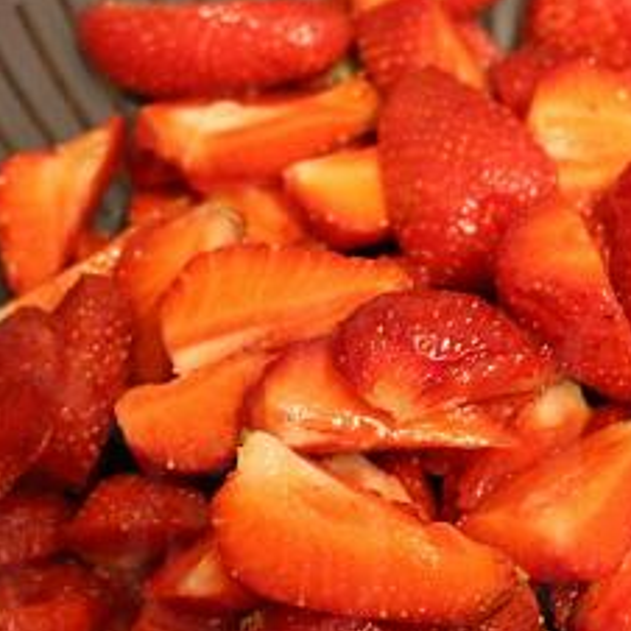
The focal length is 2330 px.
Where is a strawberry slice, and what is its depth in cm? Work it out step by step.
Pixel: (347, 545)
Opposite edges: (216, 498), (501, 598)
Size in the image = sqrt((501 - 216)**2 + (598 - 498)**2) = 302 px
Real size ~ 4.0 cm
Distance = focal length * real size / size in the image = 2330 * 4.0 / 302 = 30.9 cm
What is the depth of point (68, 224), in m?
0.370
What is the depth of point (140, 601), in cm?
33.2
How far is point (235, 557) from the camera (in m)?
0.310
